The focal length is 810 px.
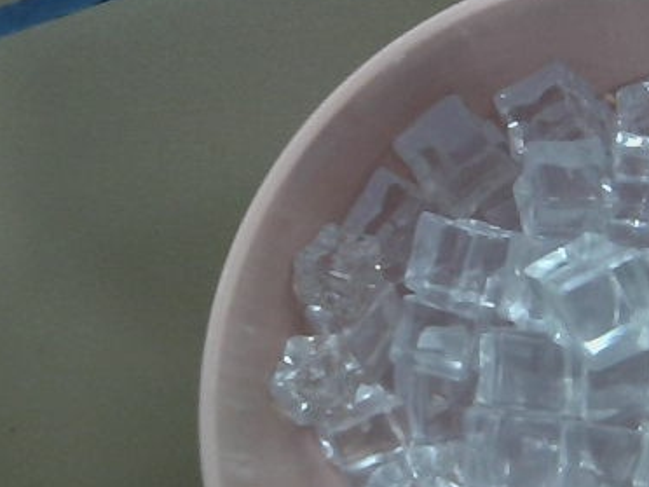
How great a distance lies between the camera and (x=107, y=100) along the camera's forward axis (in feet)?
0.898

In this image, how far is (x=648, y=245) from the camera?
0.215 m

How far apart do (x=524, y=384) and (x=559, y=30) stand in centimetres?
9.1

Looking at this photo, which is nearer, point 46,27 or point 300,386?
point 300,386

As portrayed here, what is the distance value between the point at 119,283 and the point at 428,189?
0.115 metres

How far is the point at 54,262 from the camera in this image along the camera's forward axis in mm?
277

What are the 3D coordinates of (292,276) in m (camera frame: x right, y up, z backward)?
(-0.009, -0.009, -0.222)

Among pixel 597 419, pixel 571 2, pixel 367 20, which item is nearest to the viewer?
pixel 571 2

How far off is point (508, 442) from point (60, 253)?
16.0 cm

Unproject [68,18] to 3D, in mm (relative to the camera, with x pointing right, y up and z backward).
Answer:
(-88, 77, -273)

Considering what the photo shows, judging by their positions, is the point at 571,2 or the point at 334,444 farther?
the point at 334,444

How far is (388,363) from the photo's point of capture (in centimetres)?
22.7

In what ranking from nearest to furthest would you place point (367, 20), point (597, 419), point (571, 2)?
point (571, 2) → point (597, 419) → point (367, 20)

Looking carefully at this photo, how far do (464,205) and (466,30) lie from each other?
5.7cm

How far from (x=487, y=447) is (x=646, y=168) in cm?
8.5

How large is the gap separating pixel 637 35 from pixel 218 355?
13.1cm

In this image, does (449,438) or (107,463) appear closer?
(449,438)

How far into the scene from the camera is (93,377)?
0.911 ft

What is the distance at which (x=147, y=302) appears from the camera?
27.6 cm

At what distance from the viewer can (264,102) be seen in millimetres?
272

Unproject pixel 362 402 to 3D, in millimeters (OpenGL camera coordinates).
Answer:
(10, -44, -227)

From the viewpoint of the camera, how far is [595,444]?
0.699 ft

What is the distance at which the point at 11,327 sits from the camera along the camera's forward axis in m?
0.278
